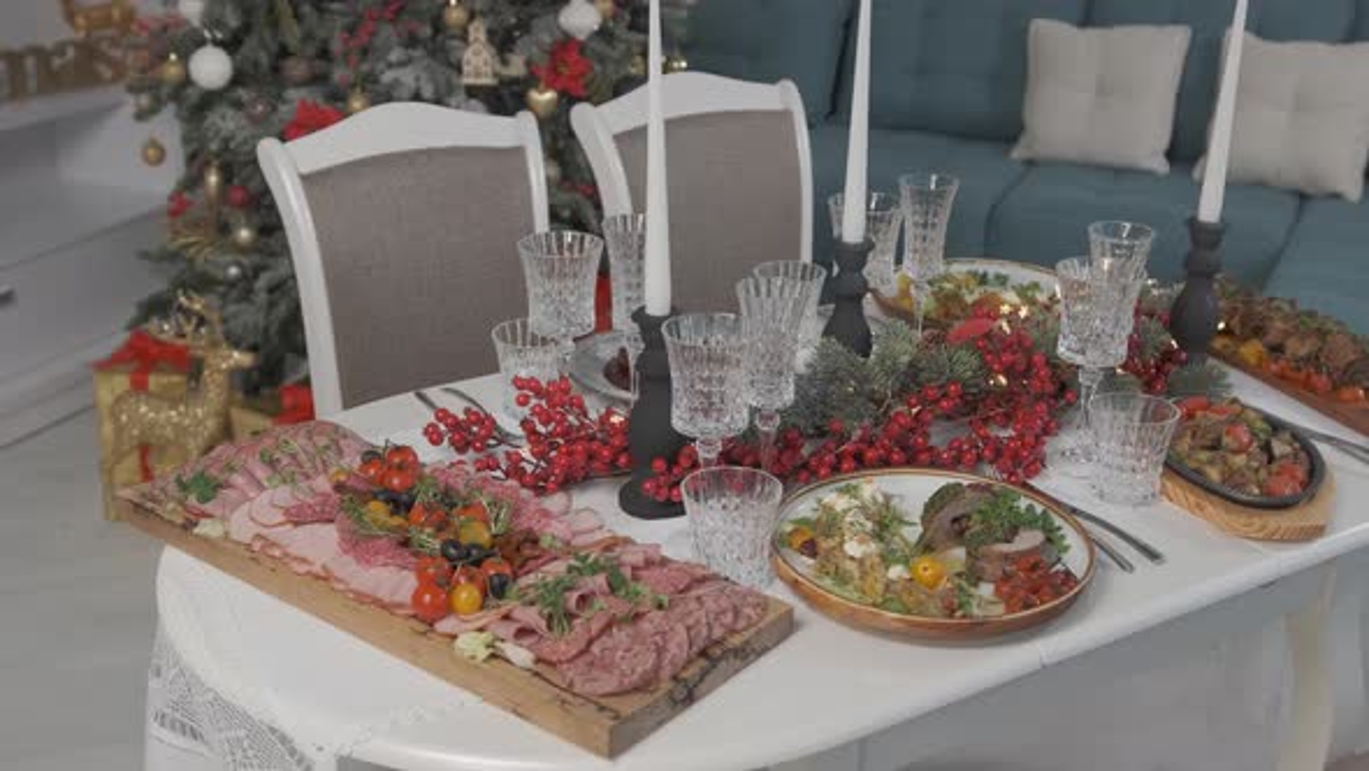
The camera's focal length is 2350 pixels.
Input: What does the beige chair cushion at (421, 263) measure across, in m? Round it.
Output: About 0.31 metres.
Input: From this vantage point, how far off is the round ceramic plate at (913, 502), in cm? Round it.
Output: Close to 223 centimetres.
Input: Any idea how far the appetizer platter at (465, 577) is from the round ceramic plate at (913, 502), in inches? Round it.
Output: Approximately 18 inches.
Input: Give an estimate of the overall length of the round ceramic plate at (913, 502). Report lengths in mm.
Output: Around 290 millimetres, longest side.
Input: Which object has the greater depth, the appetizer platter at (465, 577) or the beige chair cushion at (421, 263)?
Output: The beige chair cushion is deeper.
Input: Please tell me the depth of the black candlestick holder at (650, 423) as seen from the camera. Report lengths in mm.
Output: Approximately 2204 millimetres.
